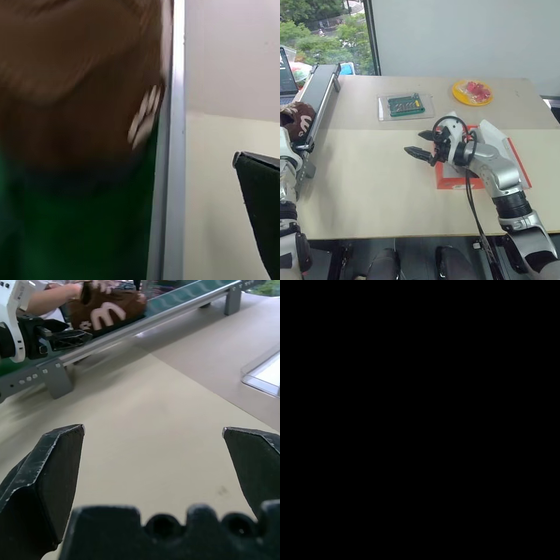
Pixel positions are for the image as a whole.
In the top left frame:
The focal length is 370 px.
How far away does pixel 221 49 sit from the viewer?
295mm

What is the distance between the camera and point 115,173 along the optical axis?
123 mm

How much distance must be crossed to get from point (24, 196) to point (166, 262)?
51mm

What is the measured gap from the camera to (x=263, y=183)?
0.097 m

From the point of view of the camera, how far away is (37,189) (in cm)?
11.8

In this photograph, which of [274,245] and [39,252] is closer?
[274,245]

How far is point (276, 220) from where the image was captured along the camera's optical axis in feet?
0.298

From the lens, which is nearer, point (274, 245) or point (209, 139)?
point (274, 245)

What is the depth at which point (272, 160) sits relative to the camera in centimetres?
9.7

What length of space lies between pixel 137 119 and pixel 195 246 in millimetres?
85

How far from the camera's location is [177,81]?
155mm

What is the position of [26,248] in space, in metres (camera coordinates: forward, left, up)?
(0.113, 0.036, -0.035)

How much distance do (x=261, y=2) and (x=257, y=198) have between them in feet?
0.951

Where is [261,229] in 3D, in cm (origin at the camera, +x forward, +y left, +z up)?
(9.8, -3.0, -2.3)

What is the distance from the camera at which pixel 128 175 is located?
12.7 cm

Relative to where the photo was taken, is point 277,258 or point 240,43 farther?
point 240,43

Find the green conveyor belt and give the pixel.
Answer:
(56,277)
